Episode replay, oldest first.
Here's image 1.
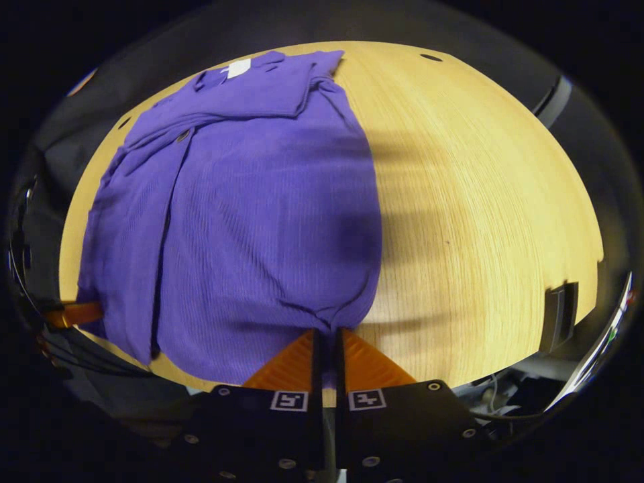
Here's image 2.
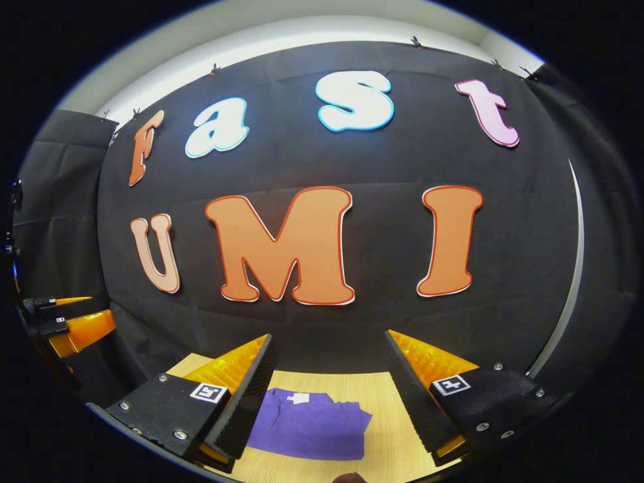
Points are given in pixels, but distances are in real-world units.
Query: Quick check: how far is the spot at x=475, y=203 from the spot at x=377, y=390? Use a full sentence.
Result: The actual distance between the spot at x=475, y=203 and the spot at x=377, y=390 is close to 26.6 inches.
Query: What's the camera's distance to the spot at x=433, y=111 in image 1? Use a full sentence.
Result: The distance between the lens and the spot at x=433, y=111 in image 1 is 7.4 inches.
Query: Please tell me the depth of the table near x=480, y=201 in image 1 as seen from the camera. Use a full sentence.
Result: The z-distance from the camera to the table near x=480, y=201 in image 1 is 6.0 inches.
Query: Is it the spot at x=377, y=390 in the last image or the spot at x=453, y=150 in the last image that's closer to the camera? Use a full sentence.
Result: Looking at the spot at x=377, y=390 in the last image and the spot at x=453, y=150 in the last image, what sits nearer the lens is the spot at x=453, y=150 in the last image.
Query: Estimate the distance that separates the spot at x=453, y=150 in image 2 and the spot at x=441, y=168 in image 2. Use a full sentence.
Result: The direct distance between the spot at x=453, y=150 in image 2 and the spot at x=441, y=168 in image 2 works out to 2.6 inches.
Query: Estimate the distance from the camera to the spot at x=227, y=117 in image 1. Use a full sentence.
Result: The spot at x=227, y=117 in image 1 lies at roughly 7.6 inches from the camera.
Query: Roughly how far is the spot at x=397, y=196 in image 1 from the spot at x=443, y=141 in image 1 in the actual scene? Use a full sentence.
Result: The distance from the spot at x=397, y=196 in image 1 to the spot at x=443, y=141 in image 1 is 4.0 inches.
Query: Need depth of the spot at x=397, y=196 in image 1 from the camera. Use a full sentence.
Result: The spot at x=397, y=196 in image 1 is at a depth of 6.4 inches.
